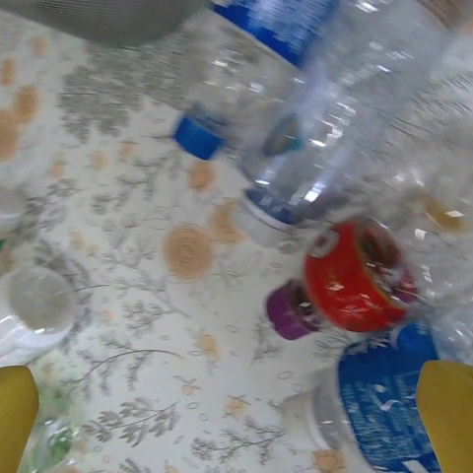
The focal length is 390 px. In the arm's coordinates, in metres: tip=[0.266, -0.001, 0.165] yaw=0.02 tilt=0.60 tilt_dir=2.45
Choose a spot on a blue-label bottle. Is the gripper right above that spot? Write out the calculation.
Blue-label bottle: at (377, 404)
Going straight down, the gripper lands at: (323, 298)
Offset right in the image ≈ 0.026 m
Offset up in the image ≈ -0.043 m
Image right, in the arm's axes = (cos(yaw), sin(yaw)) = (cos(0.02), sin(0.02)) = (1.000, 0.020)
Image up, in the arm's axes = (-sin(yaw), cos(yaw)) = (-0.020, 1.000)
Move = offset right · image right + offset up · image up = 0.026 · (1.000, 0.020) + (-0.043) · (-0.020, 1.000) = (0.027, -0.042) m
New position = tip + move = (0.266, -0.001) + (0.027, -0.042) = (0.293, -0.043) m
Length of the move = √(0.027² + (-0.042)²) = 0.050 m
Lined up (within 0.02 m)? 0.050 ≥ 0.02, so no
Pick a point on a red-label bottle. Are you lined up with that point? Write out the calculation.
Red-label bottle: at (358, 277)
Going straight down, the gripper lands at: (323, 298)
Offset right in the image ≈ 0.016 m
Offset up in the image ≈ 0.013 m
Image right, in the arm's axes = (cos(yaw), sin(yaw)) = (cos(0.02), sin(0.02)) = (1.000, 0.020)
Image up, in the arm's axes = (-sin(yaw), cos(yaw)) = (-0.020, 1.000)
Move = offset right · image right + offset up · image up = 0.016 · (1.000, 0.020) + 0.013 · (-0.020, 1.000) = (0.016, 0.013) m
New position = tip + move = (0.266, -0.001) + (0.016, 0.013) = (0.282, 0.012) m
Length of the move = √(0.016² + 0.013²) = 0.021 m
Lined up (within 0.02 m)? 0.021 ≥ 0.02, so no
